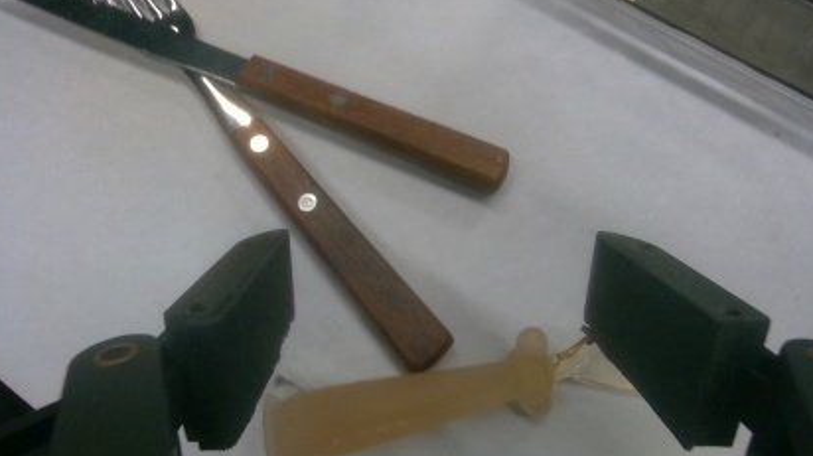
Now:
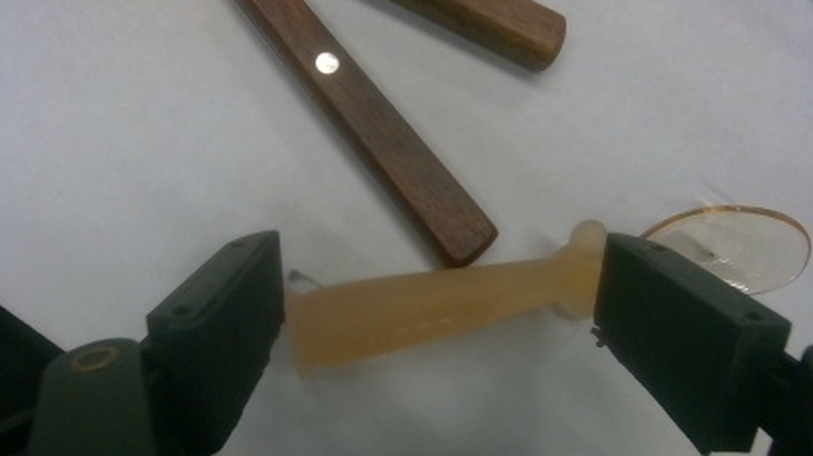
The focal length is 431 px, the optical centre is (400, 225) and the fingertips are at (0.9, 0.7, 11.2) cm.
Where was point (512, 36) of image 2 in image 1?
[462, 170]
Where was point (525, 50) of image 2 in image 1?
[475, 179]
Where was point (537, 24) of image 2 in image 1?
[482, 159]
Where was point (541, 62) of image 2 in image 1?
[489, 188]
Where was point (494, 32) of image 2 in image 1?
[447, 167]
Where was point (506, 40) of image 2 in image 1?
[458, 172]
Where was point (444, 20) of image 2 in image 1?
[407, 159]
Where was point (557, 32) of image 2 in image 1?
[500, 164]
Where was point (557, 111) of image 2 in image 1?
[508, 226]
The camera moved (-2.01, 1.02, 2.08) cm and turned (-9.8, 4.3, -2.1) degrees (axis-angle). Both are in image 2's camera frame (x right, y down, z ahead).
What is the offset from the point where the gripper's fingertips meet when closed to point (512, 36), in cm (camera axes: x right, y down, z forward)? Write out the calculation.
In image 1: (462, 170)
Lens distortion: small
With the camera's turn undone = (462, 170) rotated by (9.8, -4.3, 2.1) degrees = (434, 95)
Disparity in x = 434 - 512 = -78 px
Pixels from centre = 434 - 400 = 34 px
Depth = (focal length · move right - pixels from centre · move ahead) / disparity = (431 · (-2.01) - 34 · 2.08) / (-78) = (-866.31 - 70.72) / (-78) = -937.03 / (-78) = 12.0 cm
Right of the camera = (x - centre x) · depth / focal length = (512 - 400) · 12.0 / 431 = 3.1 cm
Down from the camera = (y - centre y) · depth / focal length = (36 - 225) · 12.0 / 431 = -5.3 cm
Offset = (right, down, depth) - fingertips = (3.1, -5.3, 12.0) - (0.9, 0.7, 11.2) = (2.2, -6.0, 0.8) cm
Would closing now pinch that exact spot? no
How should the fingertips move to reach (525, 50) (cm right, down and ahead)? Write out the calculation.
In image 1: (475, 179)
Lens distortion: small
With the camera's turn undone = (475, 179) rotated by (9.8, -4.3, 2.1) degrees = (447, 105)
Disparity in x = 447 - 525 = -78 px
Pixels from centre = 447 - 400 = 47 px
Depth = (focal length · move right - pixels from centre · move ahead) / disparity = (431 · (-2.01) - 47 · 2.08) / (-78) = (-866.31 - 97.76) / (-78) = -964.07 / (-78) = 12.4 cm
Right of the camera = (x - centre x) · depth / focal length = (525 - 400) · 12.4 / 431 = 3.6 cm
Down from the camera = (y - centre y) · depth / focal length = (50 - 225) · 12.4 / 431 = -5.0 cm
Offset = (right, down, depth) - fingertips = (3.6, -5.0, 12.4) - (0.9, 0.7, 11.2) = (2.7, -5.7, 1.2) cm
Would closing now pinch that exact spot? no
